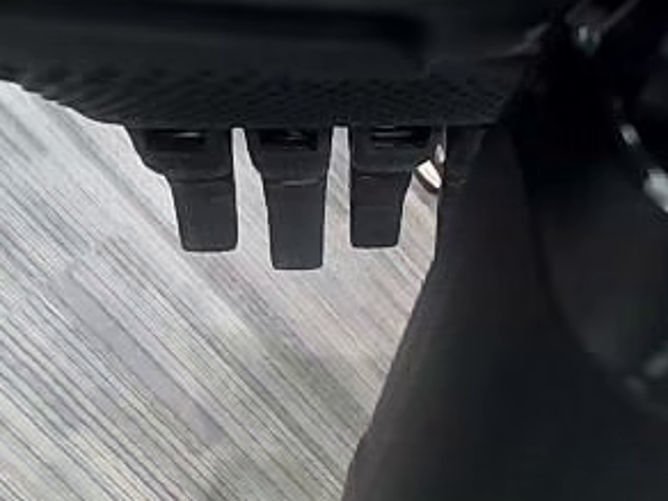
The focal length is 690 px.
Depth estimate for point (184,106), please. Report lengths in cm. Around 8.6 centimetres.
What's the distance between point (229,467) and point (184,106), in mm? My estimate is 599 millimetres.
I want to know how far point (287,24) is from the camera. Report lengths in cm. 6.6 centimetres or so.
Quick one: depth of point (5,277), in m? 0.574 metres.
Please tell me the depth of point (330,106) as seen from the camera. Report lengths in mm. That's 85 millimetres.
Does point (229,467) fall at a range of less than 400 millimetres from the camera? No.
